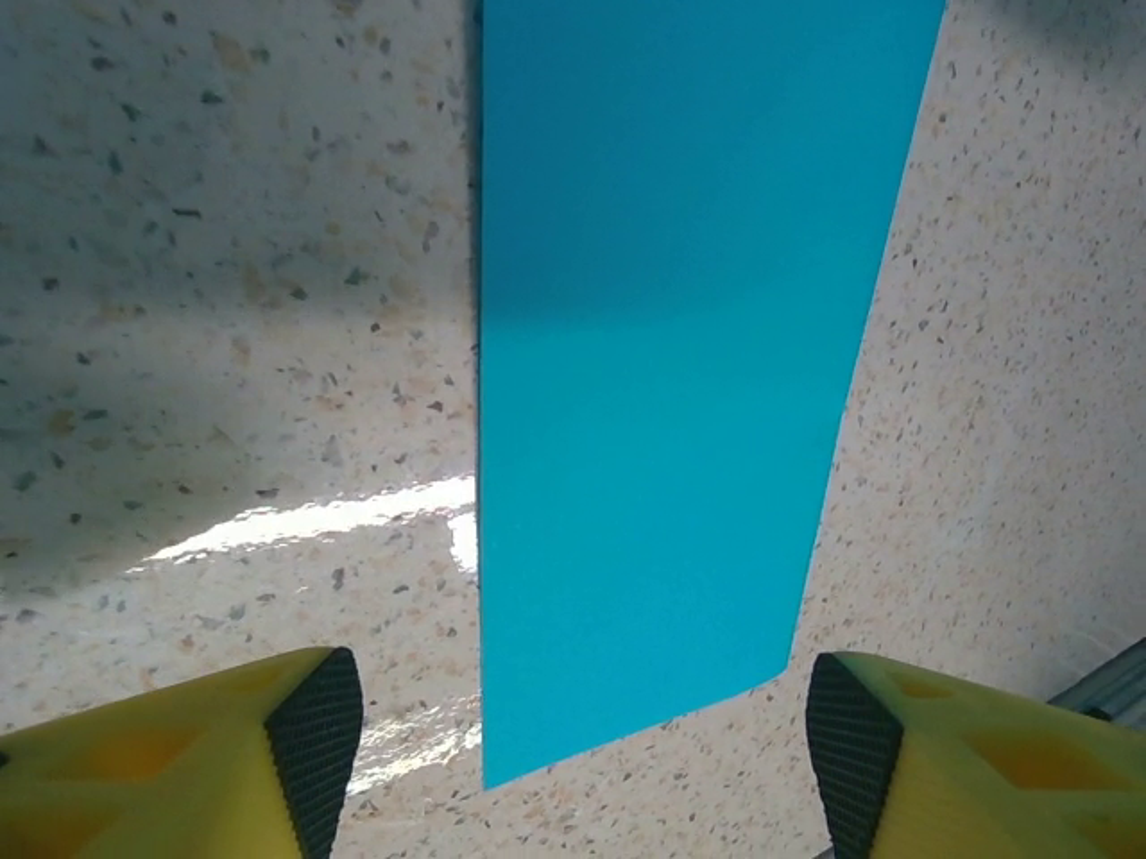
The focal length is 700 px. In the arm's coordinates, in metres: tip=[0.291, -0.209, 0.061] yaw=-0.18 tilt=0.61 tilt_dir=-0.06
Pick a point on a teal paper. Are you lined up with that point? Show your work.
Teal paper: at (693, 160)
Going straight down, the gripper lands at: (432, 525)
Offset right in the image ≈ 0.059 m
Offset up in the image ≈ 0.064 m
Image right, in the arm's axes = (cos(yaw), sin(yaw)) = (cos(-0.18), sin(-0.18)) = (0.984, -0.179)
Image up, in the arm's axes = (-sin(yaw), cos(yaw)) = (0.179, 0.984)
Move = offset right × image right + offset up × image up = 0.059 × (0.984, -0.179) + 0.064 × (0.179, 0.984) = (0.070, 0.052) m
New position = tip + move = (0.291, -0.209) + (0.070, 0.052) = (0.361, -0.157) m
Distance to move = √(0.070² + 0.052²) = 0.087 m
Lined up (within 0.02 m)? 0.087 ≥ 0.02, so no
